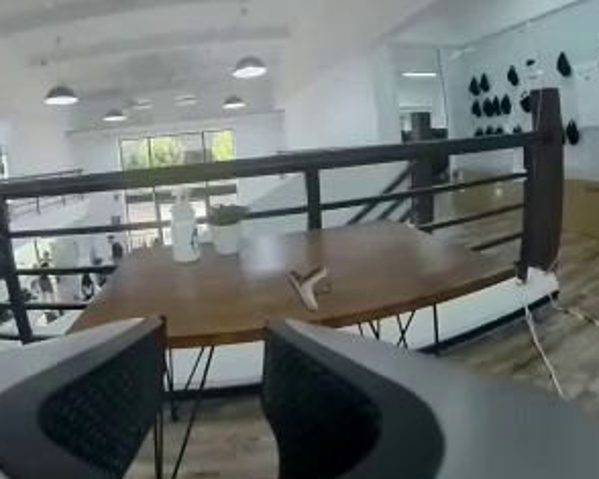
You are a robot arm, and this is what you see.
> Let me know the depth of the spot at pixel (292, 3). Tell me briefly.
About 4.04 meters.
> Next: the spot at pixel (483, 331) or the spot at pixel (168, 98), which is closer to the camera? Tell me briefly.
The spot at pixel (483, 331) is nearer the lens.
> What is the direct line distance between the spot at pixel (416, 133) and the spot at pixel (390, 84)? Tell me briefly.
Best guess: 1.25 meters.
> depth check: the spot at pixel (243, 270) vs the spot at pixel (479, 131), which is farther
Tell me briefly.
Probably the spot at pixel (479, 131).
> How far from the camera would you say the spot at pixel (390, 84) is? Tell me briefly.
3.68 meters.
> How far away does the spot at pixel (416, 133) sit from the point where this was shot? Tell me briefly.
2.86 meters from the camera.
